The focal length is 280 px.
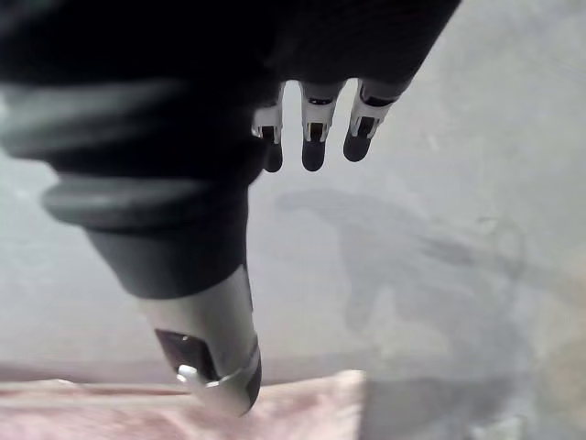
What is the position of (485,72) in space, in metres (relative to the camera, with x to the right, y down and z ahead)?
(0.204, -0.160, 0.278)

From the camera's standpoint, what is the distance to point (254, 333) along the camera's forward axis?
80 mm

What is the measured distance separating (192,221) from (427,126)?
0.266 metres

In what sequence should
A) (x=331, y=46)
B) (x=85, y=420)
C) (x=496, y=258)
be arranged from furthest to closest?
(x=496, y=258), (x=85, y=420), (x=331, y=46)

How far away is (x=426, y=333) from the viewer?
240 mm

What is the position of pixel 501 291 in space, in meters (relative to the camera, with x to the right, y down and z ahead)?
(0.213, 0.061, 0.270)

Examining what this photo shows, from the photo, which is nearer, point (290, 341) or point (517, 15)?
point (290, 341)

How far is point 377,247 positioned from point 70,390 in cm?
22.9

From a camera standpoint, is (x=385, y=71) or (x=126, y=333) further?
(x=126, y=333)

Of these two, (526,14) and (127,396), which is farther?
(526,14)

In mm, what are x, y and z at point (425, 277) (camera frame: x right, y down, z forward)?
(124, 41, 243)

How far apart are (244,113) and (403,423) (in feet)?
0.902

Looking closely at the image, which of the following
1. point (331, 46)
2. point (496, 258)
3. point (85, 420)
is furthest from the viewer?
point (496, 258)

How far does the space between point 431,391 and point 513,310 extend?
0.403 feet

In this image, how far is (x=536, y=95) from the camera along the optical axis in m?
0.300

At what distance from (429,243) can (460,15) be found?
233 millimetres

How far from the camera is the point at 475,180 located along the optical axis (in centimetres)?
26.6

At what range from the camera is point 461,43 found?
27.0 centimetres

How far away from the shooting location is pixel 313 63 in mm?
63

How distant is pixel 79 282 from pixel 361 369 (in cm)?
20.7

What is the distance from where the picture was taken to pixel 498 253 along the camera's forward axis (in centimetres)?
27.1

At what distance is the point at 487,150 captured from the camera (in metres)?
0.273

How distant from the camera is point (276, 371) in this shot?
19.7 cm
